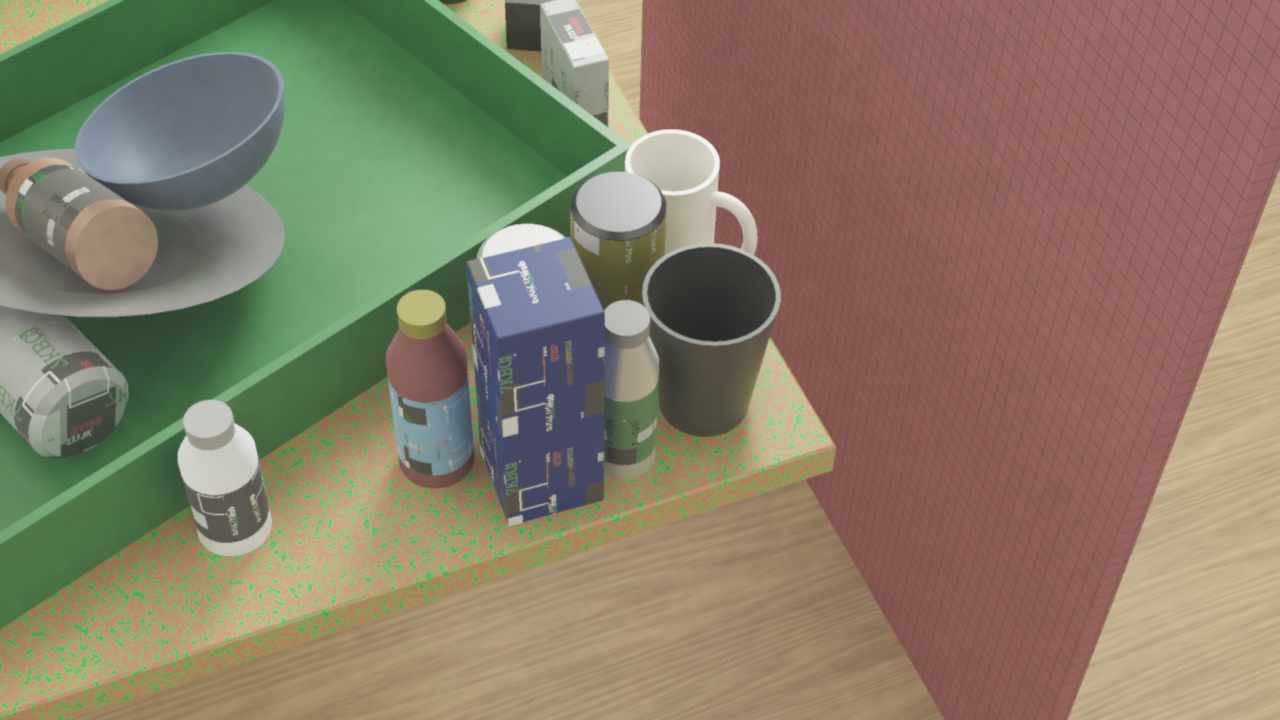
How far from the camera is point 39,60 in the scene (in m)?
1.46

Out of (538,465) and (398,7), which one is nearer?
(538,465)

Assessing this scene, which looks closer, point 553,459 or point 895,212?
point 553,459

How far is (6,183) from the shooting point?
1.34 meters

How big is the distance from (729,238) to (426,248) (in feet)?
2.98

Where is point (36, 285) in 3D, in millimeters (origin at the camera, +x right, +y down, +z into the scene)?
(-412, -51, 1280)

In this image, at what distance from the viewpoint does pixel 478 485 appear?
1.27 metres

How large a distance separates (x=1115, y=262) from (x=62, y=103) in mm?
840

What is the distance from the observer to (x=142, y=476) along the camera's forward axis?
1204 mm

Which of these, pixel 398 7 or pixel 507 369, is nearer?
pixel 507 369

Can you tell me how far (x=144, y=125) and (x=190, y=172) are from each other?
0.14 metres

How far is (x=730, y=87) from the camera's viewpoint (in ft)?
6.97

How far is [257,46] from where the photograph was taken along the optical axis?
1.56 metres

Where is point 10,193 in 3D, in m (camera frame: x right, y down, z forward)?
(-0.439, -0.116, 1.305)

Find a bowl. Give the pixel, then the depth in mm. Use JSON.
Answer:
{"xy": [185, 131], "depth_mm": 1405}

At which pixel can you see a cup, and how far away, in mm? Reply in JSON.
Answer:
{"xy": [709, 311], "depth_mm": 1305}

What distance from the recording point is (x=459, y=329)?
53.69 inches

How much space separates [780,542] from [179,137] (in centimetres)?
102.2

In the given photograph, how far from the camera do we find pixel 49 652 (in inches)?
46.53
